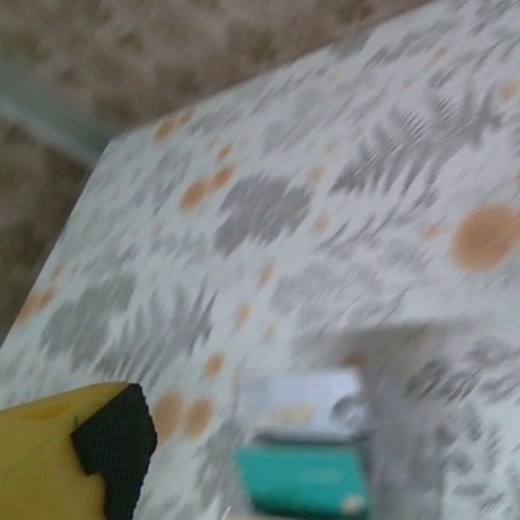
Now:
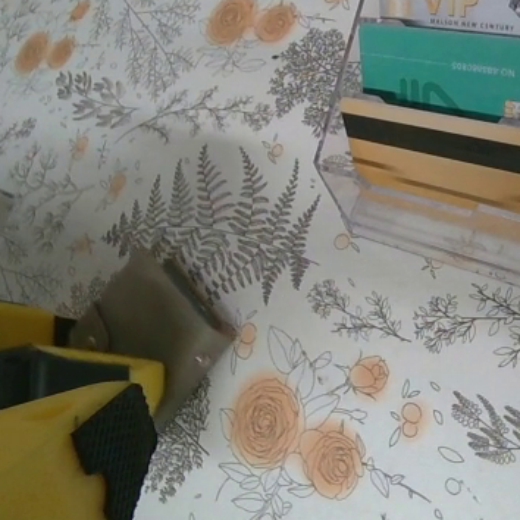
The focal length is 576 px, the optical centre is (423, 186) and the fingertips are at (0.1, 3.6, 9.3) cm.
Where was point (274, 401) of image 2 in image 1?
out of view
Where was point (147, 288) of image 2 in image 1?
out of view
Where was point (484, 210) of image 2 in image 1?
out of view
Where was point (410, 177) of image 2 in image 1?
out of view
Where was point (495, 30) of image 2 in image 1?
[327, 438]
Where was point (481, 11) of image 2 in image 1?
[315, 421]
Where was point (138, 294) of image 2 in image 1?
out of view
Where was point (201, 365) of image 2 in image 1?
out of view
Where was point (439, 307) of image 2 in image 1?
out of view
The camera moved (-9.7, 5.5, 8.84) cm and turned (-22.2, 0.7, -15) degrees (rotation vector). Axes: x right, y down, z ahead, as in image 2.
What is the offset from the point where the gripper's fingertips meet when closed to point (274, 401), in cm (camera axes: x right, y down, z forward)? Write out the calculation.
In image 1: out of view, so can't triangulate
Depth by eye ≈ 26.6 cm
Right of the camera = (x − centre x) × depth ÷ focal length = (274 − 423) × 26.6 ÷ 576 = -6.9 cm
Down from the camera = (y − centre y) × depth ÷ focal length = (401 − 186) × 26.6 ÷ 576 = 9.9 cm
From the fingertips = (right, down, depth) − fingertips = (-6.9, 9.9, 26.6) − (0.1, 3.6, 9.3) = (-7.0, 6.3, 17.3) cm
Between the fingers? no
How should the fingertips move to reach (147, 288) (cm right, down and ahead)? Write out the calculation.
In image 1: out of view, so can't triangulate
Depth by eye ≈ 30.3 cm
Right of the camera = (x − centre x) × depth ÷ focal length = (147 − 423) × 30.3 ÷ 576 = -14.5 cm
Down from the camera = (y − centre y) × depth ÷ focal length = (288 − 186) × 30.3 ÷ 576 = 5.4 cm
From the fingertips = (right, down, depth) − fingertips = (-14.5, 5.4, 30.3) − (0.1, 3.6, 9.3) = (-14.6, 1.8, 21.0) cm
Between the fingers? no
